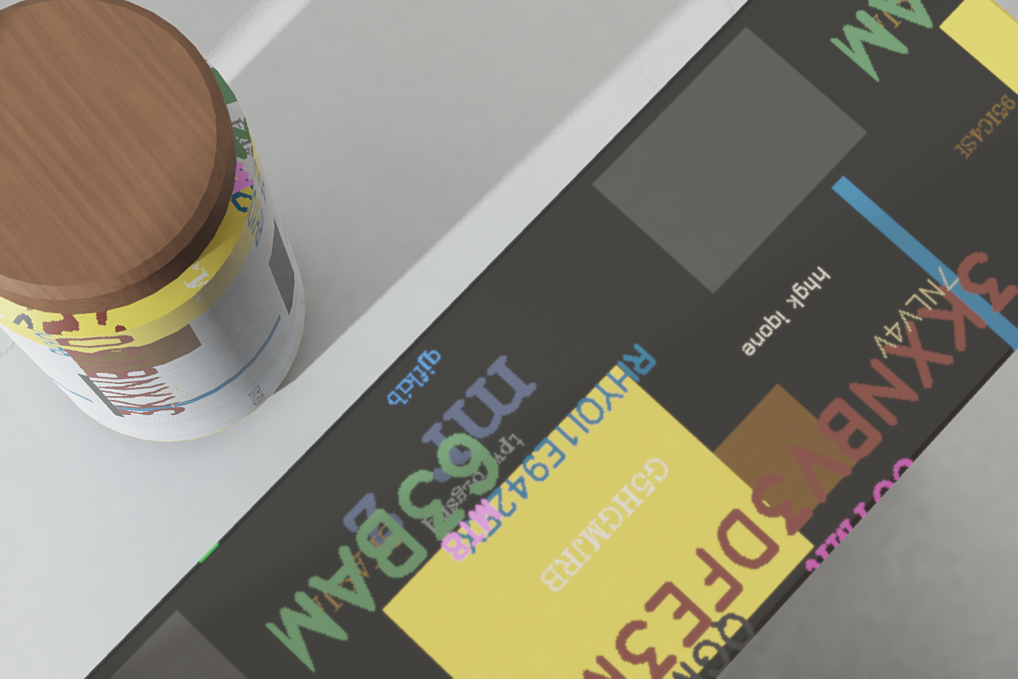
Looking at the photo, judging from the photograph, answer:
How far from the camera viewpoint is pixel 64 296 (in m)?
0.383

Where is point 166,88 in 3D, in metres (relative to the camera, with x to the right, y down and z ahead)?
(-0.061, -0.045, 0.390)

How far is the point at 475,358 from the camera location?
0.983 feet

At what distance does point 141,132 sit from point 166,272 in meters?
0.025

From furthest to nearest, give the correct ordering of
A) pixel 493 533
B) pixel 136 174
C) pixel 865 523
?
pixel 865 523
pixel 136 174
pixel 493 533

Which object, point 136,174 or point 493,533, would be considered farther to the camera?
point 136,174

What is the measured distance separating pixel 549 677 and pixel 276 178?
0.259 m

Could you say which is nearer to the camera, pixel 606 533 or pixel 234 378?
pixel 606 533

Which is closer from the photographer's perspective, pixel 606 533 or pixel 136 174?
pixel 606 533

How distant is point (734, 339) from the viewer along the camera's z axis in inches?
11.82

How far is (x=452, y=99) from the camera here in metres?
0.532

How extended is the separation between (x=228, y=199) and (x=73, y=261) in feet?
0.104

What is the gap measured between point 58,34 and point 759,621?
7.00 inches

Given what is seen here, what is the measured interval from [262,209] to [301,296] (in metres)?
0.086

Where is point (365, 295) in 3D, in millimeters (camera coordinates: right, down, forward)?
(-34, -11, 521)

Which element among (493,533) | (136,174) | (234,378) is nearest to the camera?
(493,533)

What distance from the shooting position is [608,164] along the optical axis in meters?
0.306

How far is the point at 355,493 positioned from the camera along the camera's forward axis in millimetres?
295

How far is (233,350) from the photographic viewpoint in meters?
0.453

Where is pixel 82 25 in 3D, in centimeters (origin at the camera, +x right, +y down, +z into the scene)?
(-7.7, -5.6, 39.2)

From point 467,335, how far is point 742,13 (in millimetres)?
61

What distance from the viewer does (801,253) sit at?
303 mm

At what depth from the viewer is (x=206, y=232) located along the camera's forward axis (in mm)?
391
